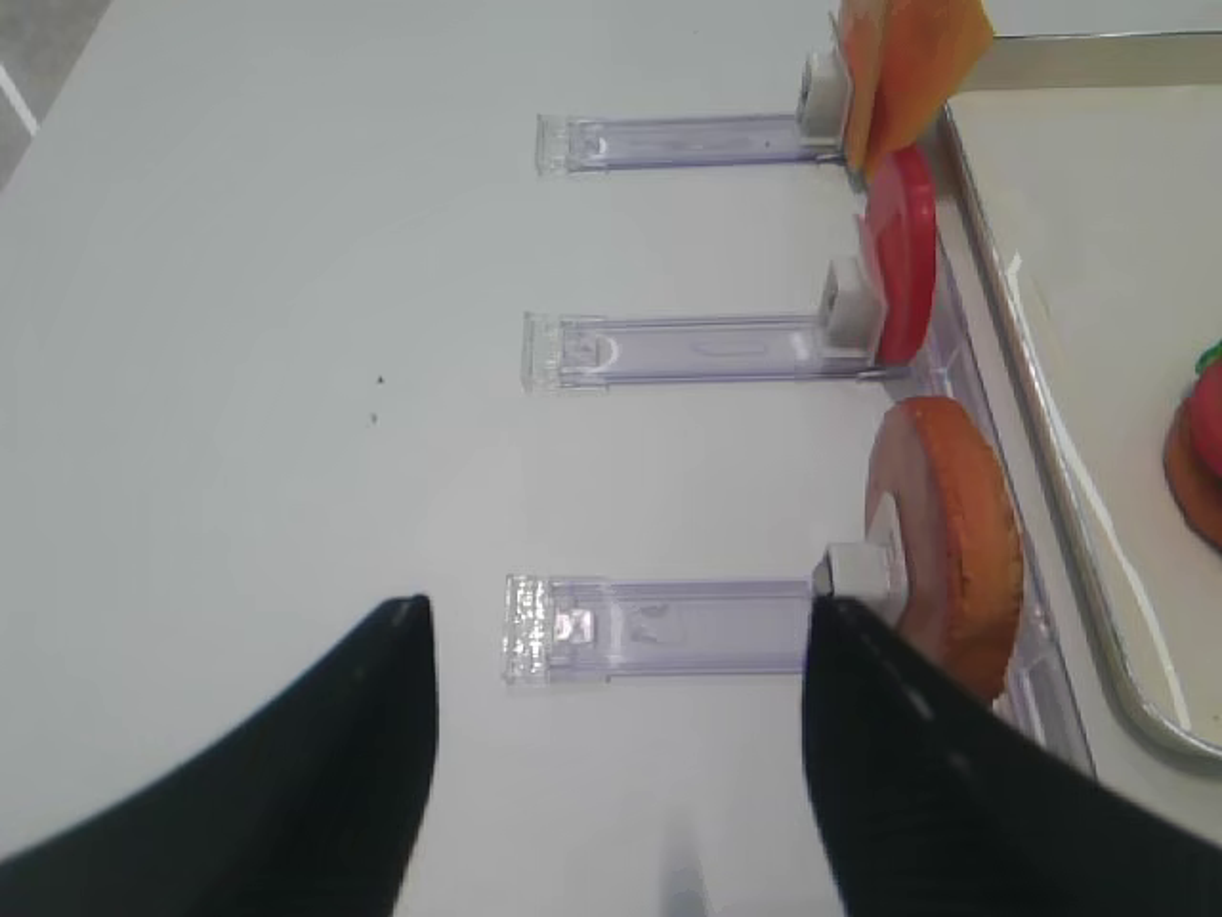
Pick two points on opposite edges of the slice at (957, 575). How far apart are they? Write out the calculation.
Physical span ≈ 8.6 cm
Edge pixels: (907, 400), (992, 698)
Span in pixels = √((992 − 907)² + (698 − 400)²) = 310 px
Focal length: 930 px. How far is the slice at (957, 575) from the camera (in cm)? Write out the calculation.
Distance from the camera = focal length × physical span / span in pixels = 930 × 8.6 / 310 = 25.8 cm
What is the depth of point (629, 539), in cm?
35.0
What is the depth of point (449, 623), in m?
0.334
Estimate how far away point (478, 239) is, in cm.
44.8
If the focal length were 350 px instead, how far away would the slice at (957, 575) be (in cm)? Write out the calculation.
Distance from the camera = focal length × physical span / span in pixels = 350 × 8.6 / 310 = 9.7 cm
